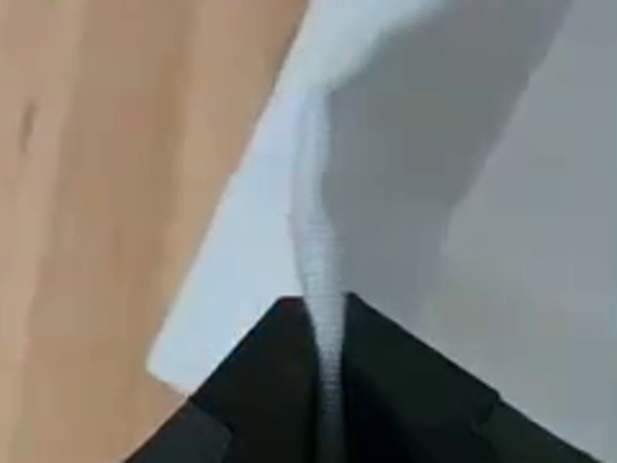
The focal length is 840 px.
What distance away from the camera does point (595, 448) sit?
17.2 cm

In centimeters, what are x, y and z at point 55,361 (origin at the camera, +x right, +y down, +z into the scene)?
(-7.1, 3.6, 22.9)

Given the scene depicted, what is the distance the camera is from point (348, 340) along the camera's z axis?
9.1 cm

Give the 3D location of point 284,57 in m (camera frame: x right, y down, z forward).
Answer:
(-0.007, -0.047, 0.226)

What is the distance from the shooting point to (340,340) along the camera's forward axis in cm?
9.1

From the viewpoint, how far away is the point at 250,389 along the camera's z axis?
76mm

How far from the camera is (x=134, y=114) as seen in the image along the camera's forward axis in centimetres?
23.9

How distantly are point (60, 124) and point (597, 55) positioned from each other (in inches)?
6.00

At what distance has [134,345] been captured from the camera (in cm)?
22.2

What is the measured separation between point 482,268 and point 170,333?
84 millimetres

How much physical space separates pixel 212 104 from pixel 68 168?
0.049m

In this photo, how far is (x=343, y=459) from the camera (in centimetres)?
9.0

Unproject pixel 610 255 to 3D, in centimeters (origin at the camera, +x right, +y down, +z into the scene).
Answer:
(6.2, 0.5, 17.6)

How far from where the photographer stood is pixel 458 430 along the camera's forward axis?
7.0cm

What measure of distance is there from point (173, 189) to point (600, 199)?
0.362ft

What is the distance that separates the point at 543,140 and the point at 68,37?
0.151 metres

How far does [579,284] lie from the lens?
17.6 centimetres

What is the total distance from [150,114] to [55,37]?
1.90 inches
